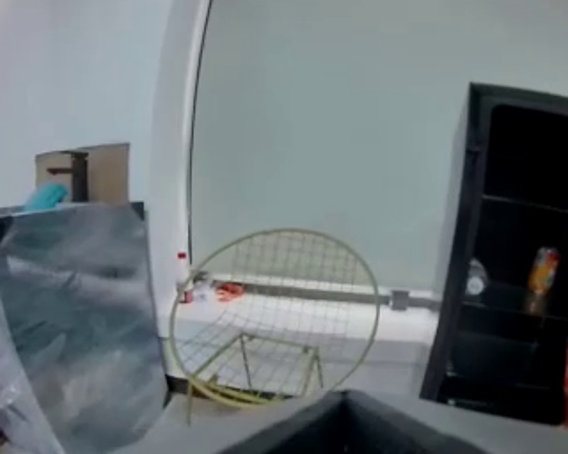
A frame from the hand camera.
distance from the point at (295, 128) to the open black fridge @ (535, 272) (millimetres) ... 916
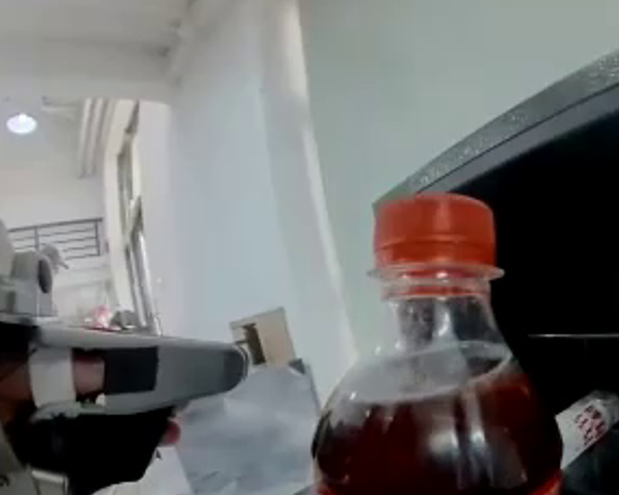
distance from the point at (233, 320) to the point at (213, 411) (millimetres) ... 747
